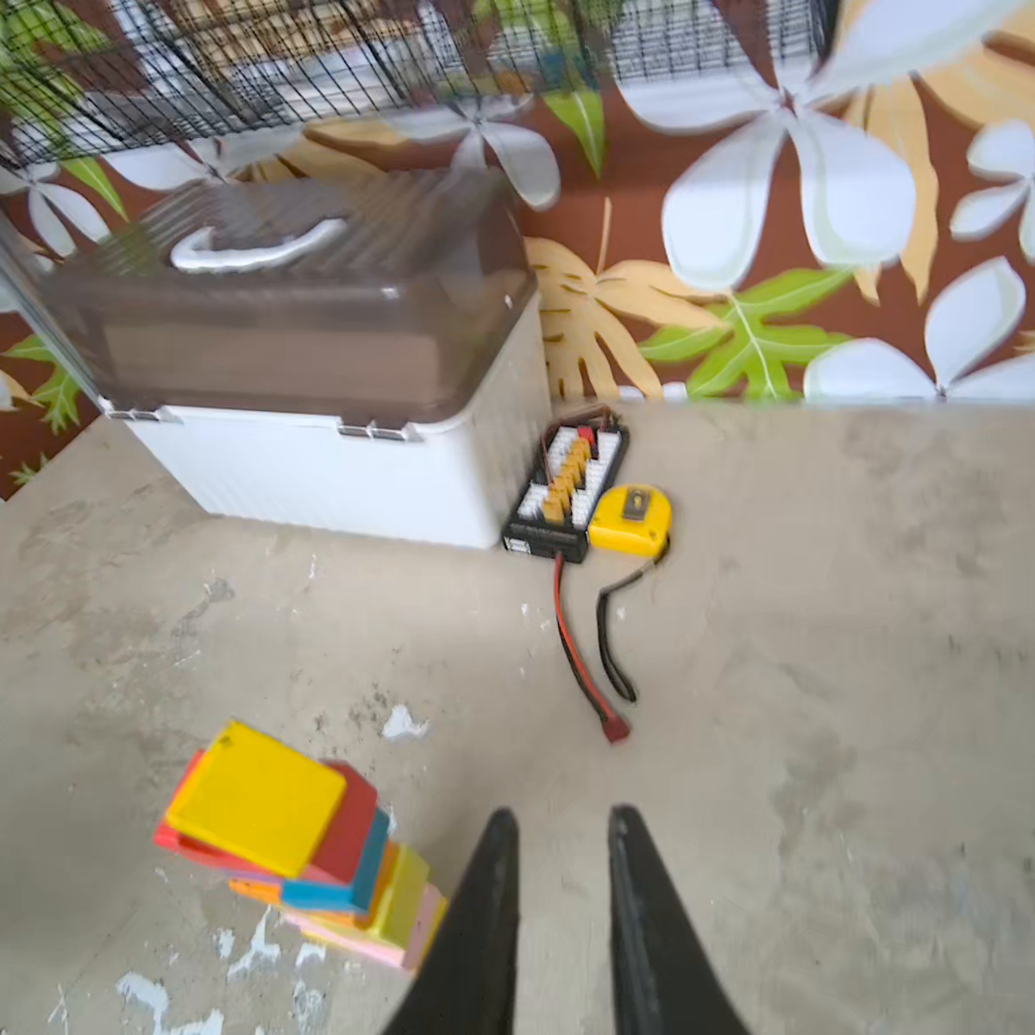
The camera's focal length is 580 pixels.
Q1. In OpenGL-style texture coordinates with v = 0 at the bottom of the image, which has the greater v, the yellow tape measure at <632, 511> or the yellow block at <259, 799>?
A1. the yellow tape measure

Q2. Which of the yellow block at <259, 799> or the yellow tape measure at <632, 511> survives longer if the picture is cropped upward from its bottom?
A2. the yellow tape measure

Q3. In the camera's image, would moving the yellow block at <259, 799> straight to the right head it toward the yellow tape measure at <632, 511>?
A3. yes

Q4. After turning the image 90 degrees clockwise, is the yellow tape measure at <632, 511> above or below the yellow block at <259, 799>?
A4. below

